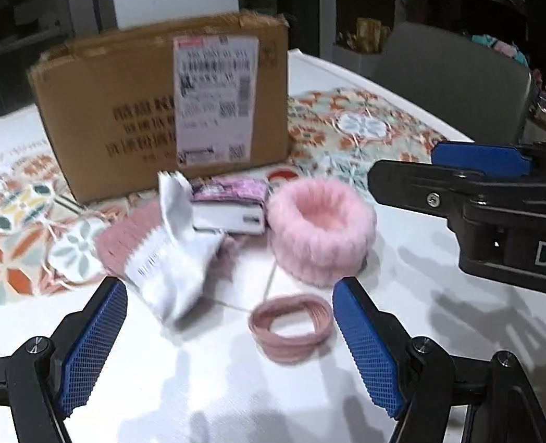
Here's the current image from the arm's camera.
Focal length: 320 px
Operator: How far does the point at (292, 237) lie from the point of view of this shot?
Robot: 7.9 inches
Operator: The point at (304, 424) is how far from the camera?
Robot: 6.1 inches
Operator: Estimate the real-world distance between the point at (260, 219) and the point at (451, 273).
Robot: 6.5 inches
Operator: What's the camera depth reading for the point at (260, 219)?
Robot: 8.7 inches
